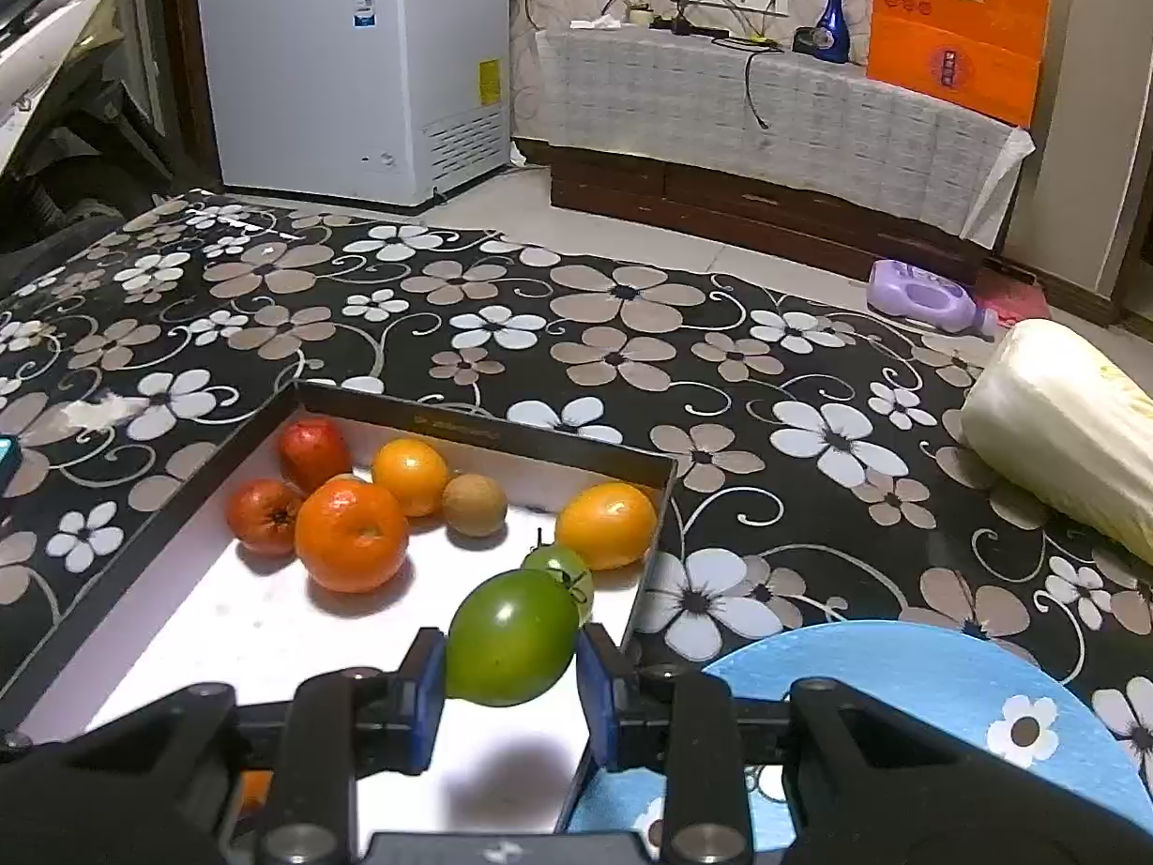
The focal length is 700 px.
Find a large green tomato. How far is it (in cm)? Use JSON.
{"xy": [510, 638], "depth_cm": 13.4}
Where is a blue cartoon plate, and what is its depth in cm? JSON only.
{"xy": [918, 694], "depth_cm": 19.8}
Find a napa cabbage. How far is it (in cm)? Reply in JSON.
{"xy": [1106, 460], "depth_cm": 24.1}
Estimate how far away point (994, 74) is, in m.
1.039
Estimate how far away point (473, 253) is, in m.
0.506
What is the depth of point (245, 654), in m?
0.239
